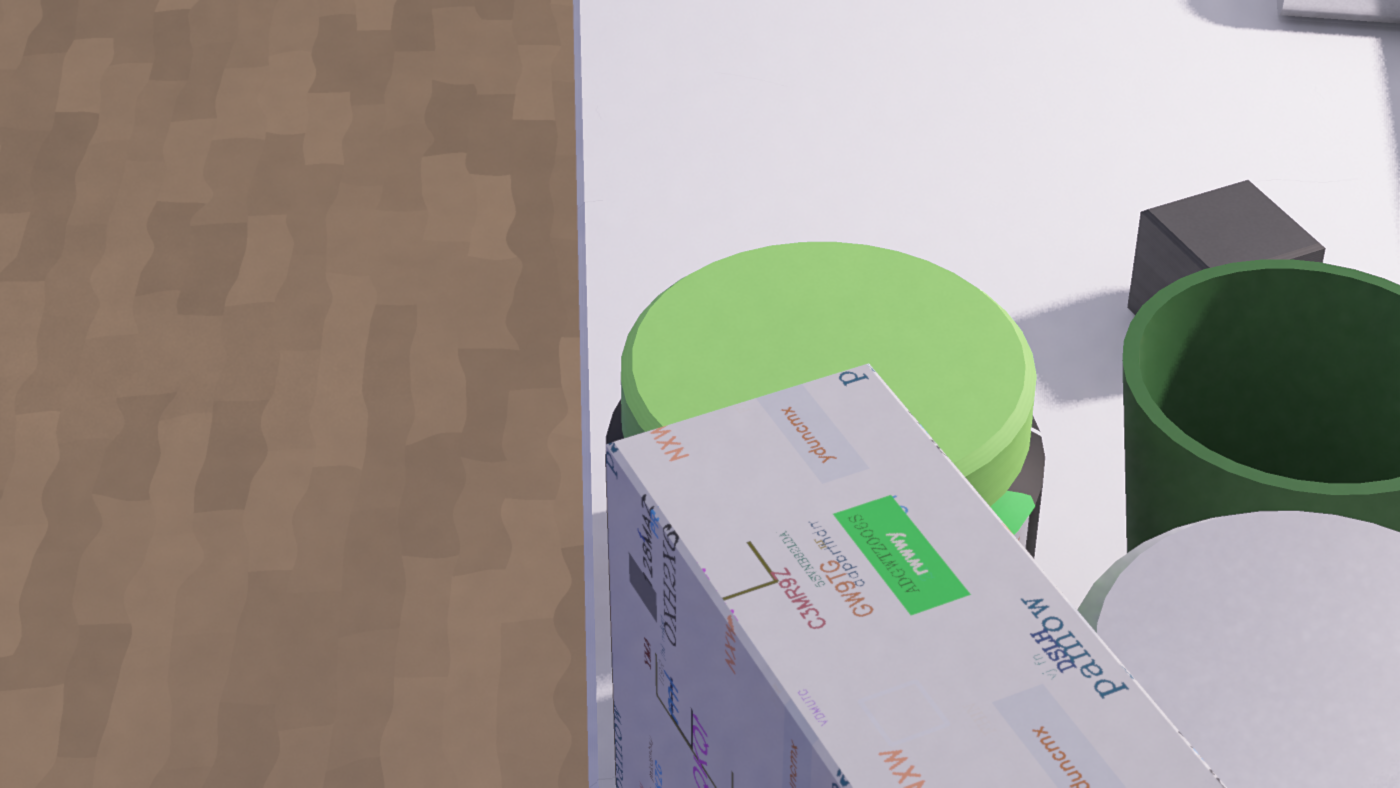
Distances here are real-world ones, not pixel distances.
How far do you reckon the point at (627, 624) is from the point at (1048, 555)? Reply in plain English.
The distance from the point at (627, 624) to the point at (1048, 555) is 233 mm.
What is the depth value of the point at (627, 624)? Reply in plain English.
Seen from the camera, the point at (627, 624) lies at a depth of 326 mm.
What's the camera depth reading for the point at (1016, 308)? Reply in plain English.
In camera coordinates, the point at (1016, 308) has a depth of 611 mm.
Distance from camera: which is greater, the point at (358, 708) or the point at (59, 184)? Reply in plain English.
Checking the point at (358, 708) against the point at (59, 184), the farther from the camera turns out to be the point at (59, 184).
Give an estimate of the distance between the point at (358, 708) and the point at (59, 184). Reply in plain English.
The real-world distance between the point at (358, 708) and the point at (59, 184) is approximately 618 mm.
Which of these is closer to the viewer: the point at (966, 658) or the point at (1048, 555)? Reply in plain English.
Of the point at (966, 658) and the point at (1048, 555), the one in front from the camera's view is the point at (966, 658).
